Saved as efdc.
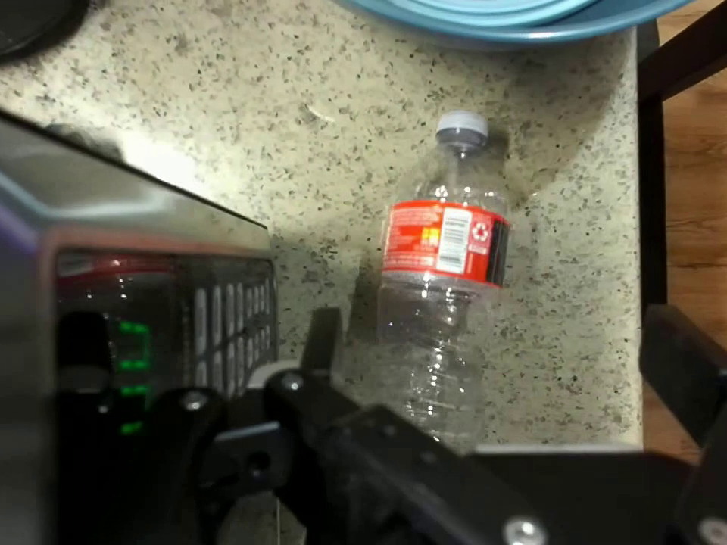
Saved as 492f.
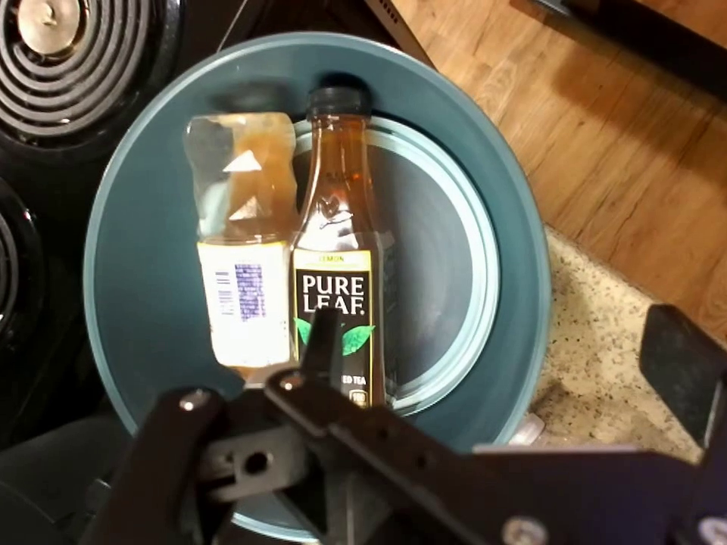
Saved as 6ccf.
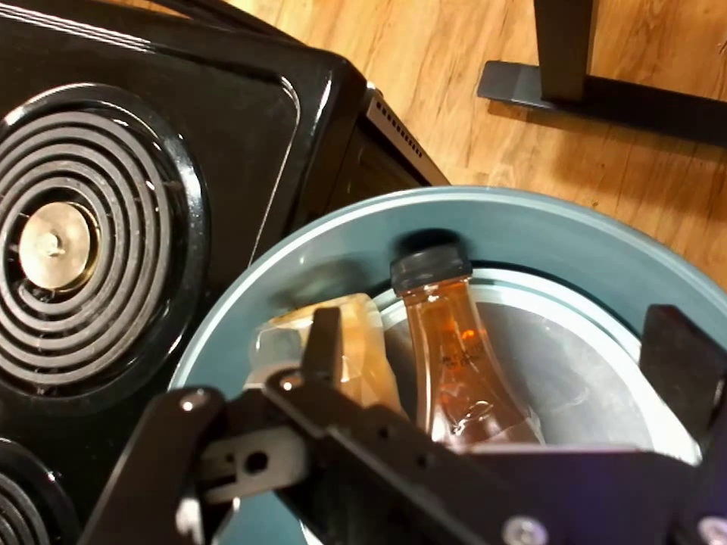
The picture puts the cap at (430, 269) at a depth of 27 centimeters.
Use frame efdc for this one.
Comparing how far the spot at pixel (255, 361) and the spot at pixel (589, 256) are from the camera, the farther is the spot at pixel (589, 256).
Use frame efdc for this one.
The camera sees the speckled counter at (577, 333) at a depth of 34 centimeters.
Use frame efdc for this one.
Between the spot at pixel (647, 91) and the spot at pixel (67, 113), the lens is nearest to the spot at pixel (67, 113).
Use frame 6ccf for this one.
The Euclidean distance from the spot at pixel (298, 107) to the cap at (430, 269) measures 15 centimeters.
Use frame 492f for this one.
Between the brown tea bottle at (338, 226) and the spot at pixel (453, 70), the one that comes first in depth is the brown tea bottle at (338, 226).
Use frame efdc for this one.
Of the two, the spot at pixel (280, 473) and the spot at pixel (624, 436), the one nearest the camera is the spot at pixel (280, 473).
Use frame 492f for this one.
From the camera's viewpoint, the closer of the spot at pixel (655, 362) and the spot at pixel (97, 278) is the spot at pixel (655, 362).
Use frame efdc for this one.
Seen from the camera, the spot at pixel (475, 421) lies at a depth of 34 centimeters.
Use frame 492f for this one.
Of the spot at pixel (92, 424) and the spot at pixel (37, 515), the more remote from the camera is the spot at pixel (92, 424).
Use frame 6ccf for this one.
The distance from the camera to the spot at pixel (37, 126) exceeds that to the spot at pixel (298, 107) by 6 centimeters.
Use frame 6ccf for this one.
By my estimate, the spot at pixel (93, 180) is 39 centimeters from the camera.
